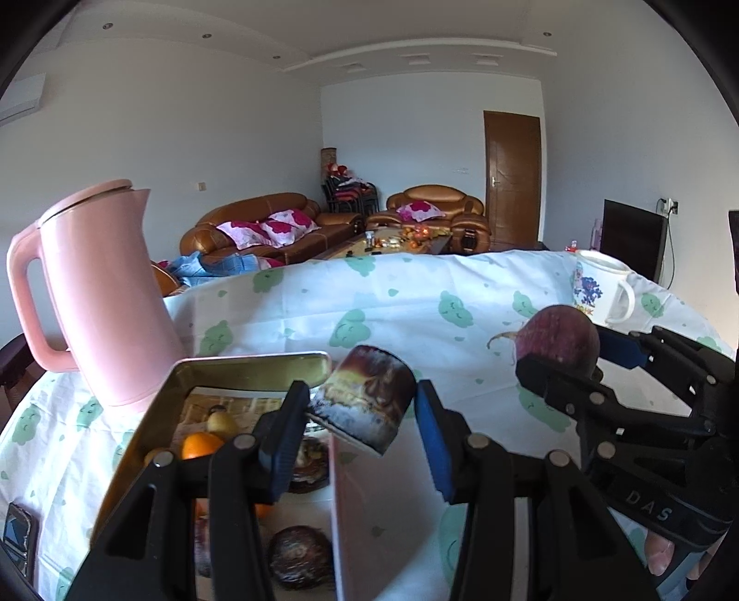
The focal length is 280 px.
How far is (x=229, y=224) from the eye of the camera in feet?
7.313

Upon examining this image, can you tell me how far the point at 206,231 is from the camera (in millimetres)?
2155

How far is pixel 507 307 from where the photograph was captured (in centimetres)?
38.1

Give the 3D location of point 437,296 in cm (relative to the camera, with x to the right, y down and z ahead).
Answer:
(10.6, -2.8, 38.8)

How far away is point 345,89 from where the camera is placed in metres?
3.516

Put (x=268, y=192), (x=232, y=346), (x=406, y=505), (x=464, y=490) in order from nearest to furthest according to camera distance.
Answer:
(x=464, y=490) < (x=406, y=505) < (x=232, y=346) < (x=268, y=192)

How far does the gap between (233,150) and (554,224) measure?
4195 mm

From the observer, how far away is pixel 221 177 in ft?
8.148

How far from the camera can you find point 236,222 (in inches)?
89.76

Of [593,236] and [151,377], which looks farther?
[593,236]

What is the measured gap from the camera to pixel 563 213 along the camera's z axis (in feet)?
9.079

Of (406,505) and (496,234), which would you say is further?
(496,234)

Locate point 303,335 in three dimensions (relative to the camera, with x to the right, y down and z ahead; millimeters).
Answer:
(-72, 24, 342)

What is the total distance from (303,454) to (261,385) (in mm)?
102

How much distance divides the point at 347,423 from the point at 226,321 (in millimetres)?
309

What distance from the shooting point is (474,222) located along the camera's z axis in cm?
306.5

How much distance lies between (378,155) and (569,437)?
4.540 metres

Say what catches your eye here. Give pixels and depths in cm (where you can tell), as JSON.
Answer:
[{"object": "dark round fruit", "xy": [300, 553], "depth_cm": 10.2}, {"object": "open pink tin", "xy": [259, 365], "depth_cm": 23.2}, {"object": "pear", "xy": [221, 422], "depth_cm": 18.9}, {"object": "tall pink kettle", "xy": [101, 296]}, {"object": "white printed mug", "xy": [601, 291], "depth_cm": 29.4}]
